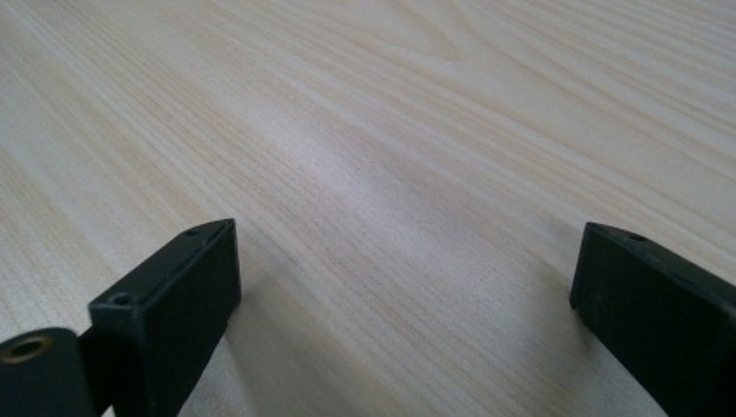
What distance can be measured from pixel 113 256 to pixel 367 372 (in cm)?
7.7

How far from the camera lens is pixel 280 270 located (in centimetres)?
10.3

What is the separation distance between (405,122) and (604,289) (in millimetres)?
77

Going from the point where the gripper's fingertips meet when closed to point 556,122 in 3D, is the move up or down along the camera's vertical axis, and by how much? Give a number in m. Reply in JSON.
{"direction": "up", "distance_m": 0.036}

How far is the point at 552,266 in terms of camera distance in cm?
10.3

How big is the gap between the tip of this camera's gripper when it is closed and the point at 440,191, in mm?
18

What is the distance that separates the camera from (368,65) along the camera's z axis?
0.460ft

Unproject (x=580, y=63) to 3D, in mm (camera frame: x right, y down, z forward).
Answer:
(80, -54, 140)

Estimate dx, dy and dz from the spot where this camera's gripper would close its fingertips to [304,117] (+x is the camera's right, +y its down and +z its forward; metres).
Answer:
(-0.030, -0.037, 0.016)

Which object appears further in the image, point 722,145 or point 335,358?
point 722,145

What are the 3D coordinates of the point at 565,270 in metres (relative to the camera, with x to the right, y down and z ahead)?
(0.054, 0.017, 0.103)

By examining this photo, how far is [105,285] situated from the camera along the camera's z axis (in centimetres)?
10.1

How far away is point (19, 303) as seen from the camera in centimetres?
10.0

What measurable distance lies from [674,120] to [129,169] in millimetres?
181

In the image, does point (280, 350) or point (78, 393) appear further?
point (280, 350)

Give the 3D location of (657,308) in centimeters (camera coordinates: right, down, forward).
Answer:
(4.9, 1.7, 6.4)

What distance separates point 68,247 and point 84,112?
0.053 metres

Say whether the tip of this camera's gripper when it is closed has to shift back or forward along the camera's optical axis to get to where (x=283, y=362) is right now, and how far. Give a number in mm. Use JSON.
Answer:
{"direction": "back", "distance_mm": 20}

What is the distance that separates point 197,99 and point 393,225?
0.274ft

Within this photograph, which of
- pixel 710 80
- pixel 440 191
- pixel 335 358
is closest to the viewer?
pixel 335 358

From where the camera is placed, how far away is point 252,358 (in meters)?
0.093

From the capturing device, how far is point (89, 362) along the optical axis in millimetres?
51

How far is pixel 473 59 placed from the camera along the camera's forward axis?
14.1 cm

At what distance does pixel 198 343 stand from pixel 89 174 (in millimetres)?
86

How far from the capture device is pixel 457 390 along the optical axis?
0.089 m

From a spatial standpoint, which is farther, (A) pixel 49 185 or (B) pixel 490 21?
(B) pixel 490 21

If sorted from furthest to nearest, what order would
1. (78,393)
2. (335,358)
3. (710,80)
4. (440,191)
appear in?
(710,80), (440,191), (335,358), (78,393)
